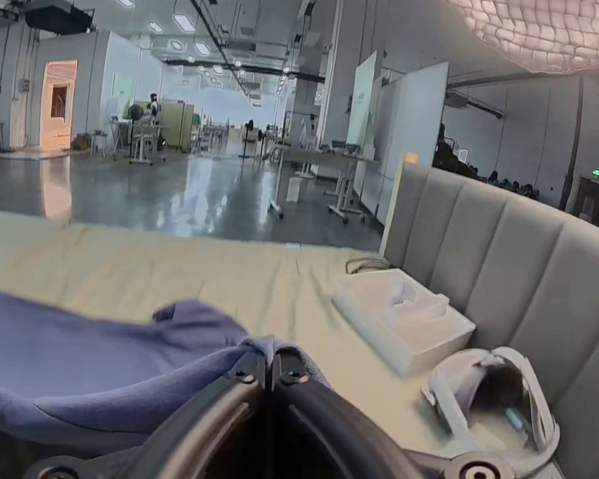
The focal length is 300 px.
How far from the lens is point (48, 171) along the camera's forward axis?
3.596 meters

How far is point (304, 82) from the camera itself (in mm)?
6572

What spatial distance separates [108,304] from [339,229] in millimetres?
2732

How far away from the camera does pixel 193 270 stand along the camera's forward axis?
74.3 centimetres

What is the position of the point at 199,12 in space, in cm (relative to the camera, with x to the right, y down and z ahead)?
(-219.9, -535.3, 545.8)

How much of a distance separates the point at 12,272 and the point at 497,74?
8.339 meters

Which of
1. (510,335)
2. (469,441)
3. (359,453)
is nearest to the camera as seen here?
(359,453)

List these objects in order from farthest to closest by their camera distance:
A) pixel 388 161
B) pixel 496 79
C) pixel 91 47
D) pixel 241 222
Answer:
pixel 496 79
pixel 91 47
pixel 388 161
pixel 241 222

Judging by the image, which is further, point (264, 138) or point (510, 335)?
point (264, 138)

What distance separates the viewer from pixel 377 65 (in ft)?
11.260

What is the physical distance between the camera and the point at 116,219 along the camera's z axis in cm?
235.8

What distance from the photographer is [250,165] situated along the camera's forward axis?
6149mm

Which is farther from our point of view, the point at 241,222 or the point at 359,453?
the point at 241,222

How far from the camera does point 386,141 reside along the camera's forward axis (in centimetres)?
359.4

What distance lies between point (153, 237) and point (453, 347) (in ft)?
2.935

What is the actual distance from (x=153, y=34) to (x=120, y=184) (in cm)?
516.0

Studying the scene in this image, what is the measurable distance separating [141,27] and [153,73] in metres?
1.344

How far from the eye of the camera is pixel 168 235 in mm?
926

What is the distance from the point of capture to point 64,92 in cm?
509.8

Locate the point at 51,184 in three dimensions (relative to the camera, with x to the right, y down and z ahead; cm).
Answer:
(-321.1, -70.7, 298.2)

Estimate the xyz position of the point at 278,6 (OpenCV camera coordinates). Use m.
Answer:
(-0.359, -5.688, 5.886)

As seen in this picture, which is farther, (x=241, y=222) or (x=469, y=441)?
(x=241, y=222)

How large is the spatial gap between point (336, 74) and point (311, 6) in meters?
2.179
